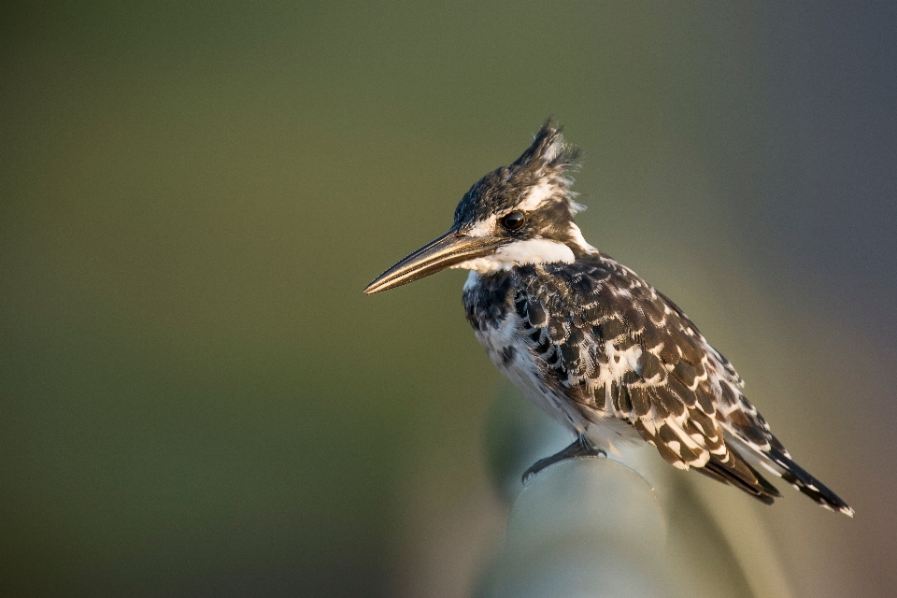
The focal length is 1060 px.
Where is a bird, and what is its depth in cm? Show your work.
Position in the image: (596, 332)
Opposite edges: (458, 205), (850, 515)
Size in pixels = √((850 - 458)² + (515 - 205)²) = 500 px
Physical size ≈ 21.0 cm
Depth = focal length · physical size / size in pixels = 1060 · 21.0 / 500 = 44.5 cm
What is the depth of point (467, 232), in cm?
43.0
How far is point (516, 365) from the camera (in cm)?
45.1
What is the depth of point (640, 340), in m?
0.444
